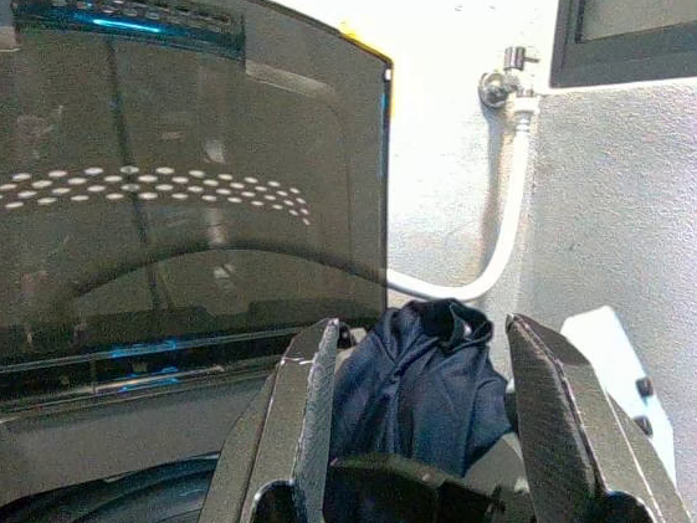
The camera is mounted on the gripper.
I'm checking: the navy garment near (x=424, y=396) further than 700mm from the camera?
No
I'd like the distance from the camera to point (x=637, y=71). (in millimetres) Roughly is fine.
About 660mm
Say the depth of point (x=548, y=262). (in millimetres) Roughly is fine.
About 773mm
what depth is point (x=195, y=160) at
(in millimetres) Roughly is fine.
About 404mm
